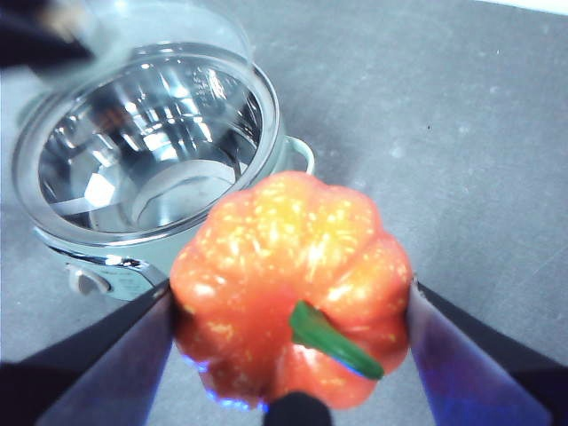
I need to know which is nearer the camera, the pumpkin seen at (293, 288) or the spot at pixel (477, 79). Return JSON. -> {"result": "pumpkin seen at (293, 288)"}
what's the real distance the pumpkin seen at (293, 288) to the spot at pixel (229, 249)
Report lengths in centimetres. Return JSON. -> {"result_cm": 2.1}
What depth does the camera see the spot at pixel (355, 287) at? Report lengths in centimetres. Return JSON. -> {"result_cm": 11.0}
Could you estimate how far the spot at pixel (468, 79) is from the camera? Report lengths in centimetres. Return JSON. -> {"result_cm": 53.8}
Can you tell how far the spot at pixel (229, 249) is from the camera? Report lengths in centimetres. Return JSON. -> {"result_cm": 11.2}
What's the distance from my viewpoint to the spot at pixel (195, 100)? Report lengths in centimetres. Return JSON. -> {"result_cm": 44.1}
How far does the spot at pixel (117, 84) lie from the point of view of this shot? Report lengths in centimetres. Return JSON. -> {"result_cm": 41.9}
